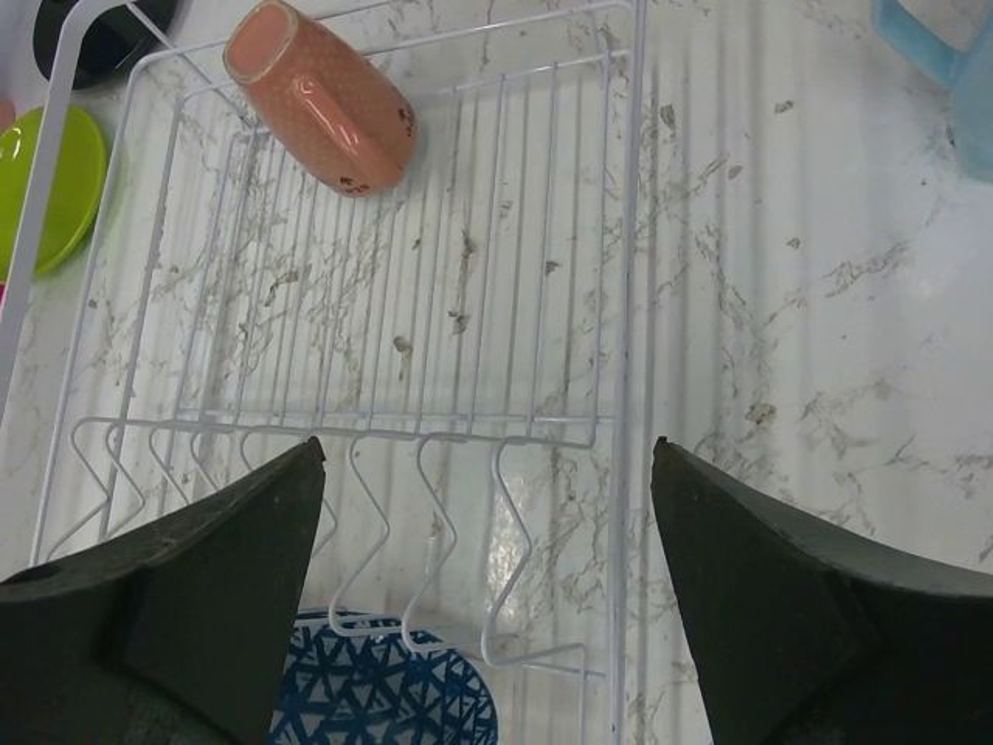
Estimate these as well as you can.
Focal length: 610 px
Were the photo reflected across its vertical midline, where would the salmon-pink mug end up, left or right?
right

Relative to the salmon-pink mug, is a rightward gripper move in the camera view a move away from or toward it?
away from

